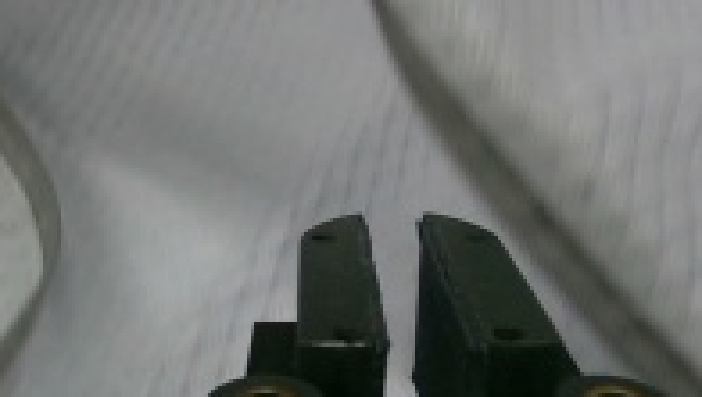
the depth at the surface at (127,309)?
(A) 8.3 centimeters
(B) 4.5 centimeters
(C) 15.4 centimeters
Answer: (C)
How far would I have to move to get from the surface at (198,345) to the surface at (696,144) in a straight line?
(A) 11.5 centimeters
(B) 22.5 centimeters
Answer: (A)
What is the depth value of the surface at (571,180)?
(A) 4.6 centimeters
(B) 8.8 centimeters
(C) 16.6 centimeters
Answer: (C)
Say the depth of the surface at (696,144).
(A) 8.6 centimeters
(B) 17.3 centimeters
Answer: (B)
